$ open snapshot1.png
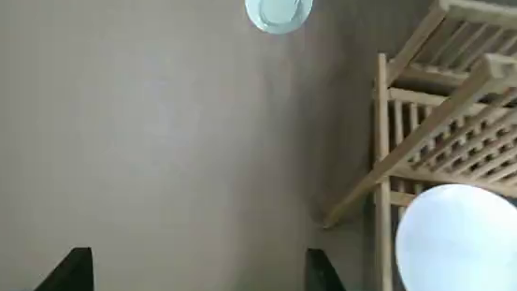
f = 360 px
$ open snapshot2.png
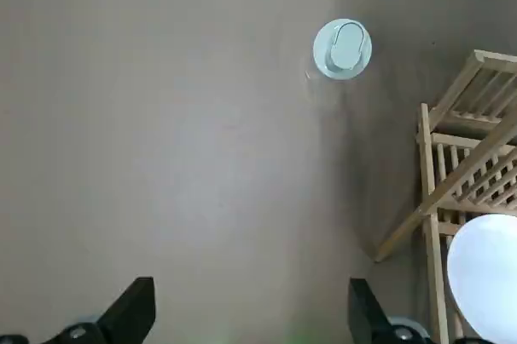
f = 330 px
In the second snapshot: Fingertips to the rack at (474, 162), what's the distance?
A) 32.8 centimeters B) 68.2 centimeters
A
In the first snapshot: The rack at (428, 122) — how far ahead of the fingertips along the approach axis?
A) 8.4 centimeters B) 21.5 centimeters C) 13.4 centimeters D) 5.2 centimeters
B
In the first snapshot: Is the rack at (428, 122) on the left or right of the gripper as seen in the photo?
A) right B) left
A
